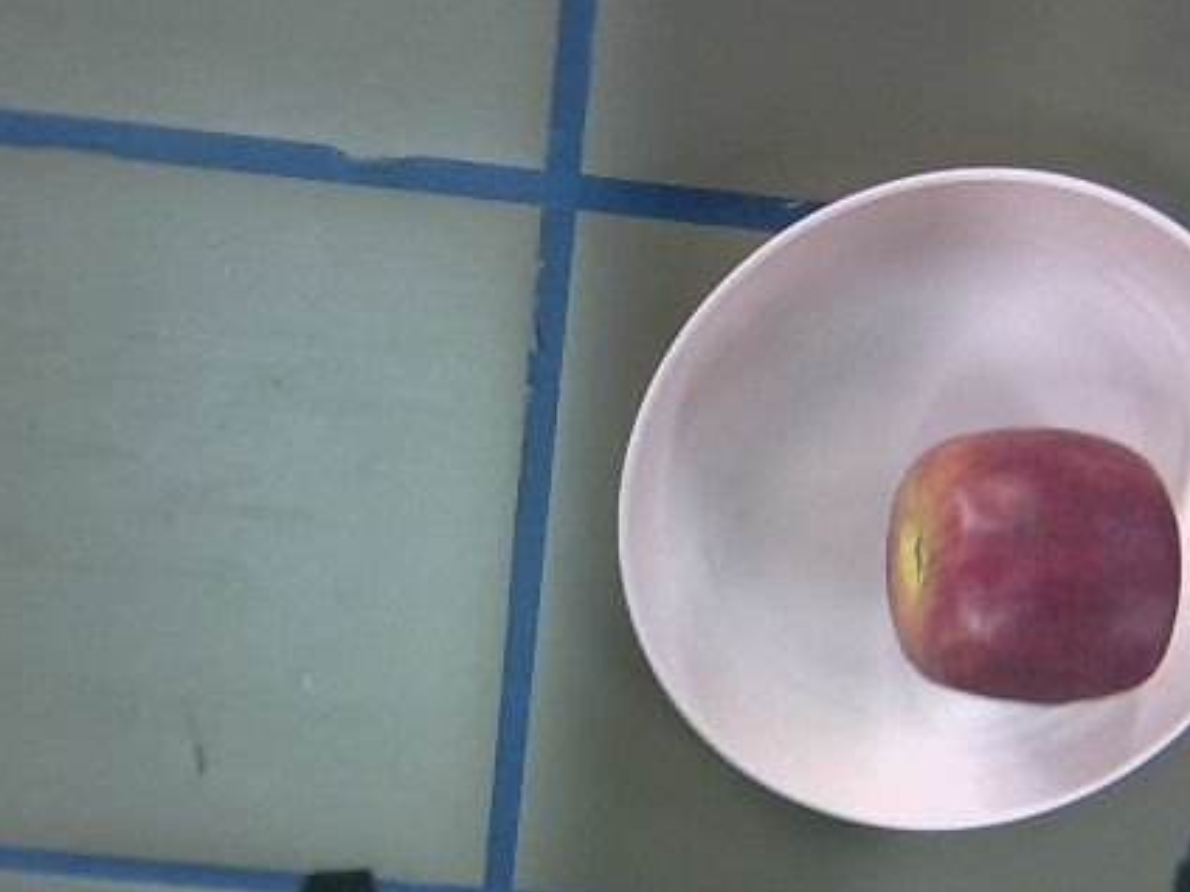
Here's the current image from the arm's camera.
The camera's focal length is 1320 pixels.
1. For a 5 inches opening, is the apple narrow enough?
Yes.
